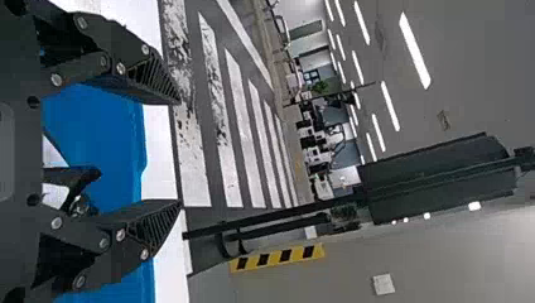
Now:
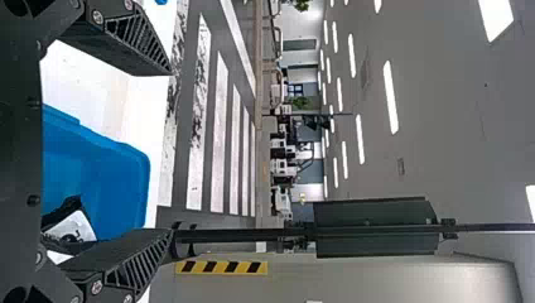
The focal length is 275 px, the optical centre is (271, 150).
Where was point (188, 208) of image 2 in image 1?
[229, 207]
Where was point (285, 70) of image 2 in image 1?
[297, 59]
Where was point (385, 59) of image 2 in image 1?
[399, 13]
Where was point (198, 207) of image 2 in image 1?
[240, 204]
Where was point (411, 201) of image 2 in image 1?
[470, 140]
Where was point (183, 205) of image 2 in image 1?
[223, 203]
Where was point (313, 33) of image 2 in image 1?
[316, 14]
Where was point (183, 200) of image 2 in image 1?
[222, 198]
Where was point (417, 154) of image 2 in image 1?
[458, 102]
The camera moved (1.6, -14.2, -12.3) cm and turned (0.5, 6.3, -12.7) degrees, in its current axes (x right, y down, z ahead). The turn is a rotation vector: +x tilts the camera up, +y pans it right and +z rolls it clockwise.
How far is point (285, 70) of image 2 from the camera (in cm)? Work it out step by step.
In image 1: (297, 59)
Lens distortion: small
Corrected for the turn = (297, 59) rotated by (-0.5, -6.3, 12.7) degrees = (286, 67)
Disparity in y = 67 - 70 = -3 px, too small to triangulate
Depth by eye ~ 846.3 cm
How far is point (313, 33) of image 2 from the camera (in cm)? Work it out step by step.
In image 1: (316, 14)
Lens distortion: small
Corrected for the turn = (316, 14) rotated by (-0.5, -6.3, 12.7) degrees = (313, 29)
Disparity in y = 29 - 33 = -4 px, too small to triangulate
Depth by eye ~ 794.0 cm
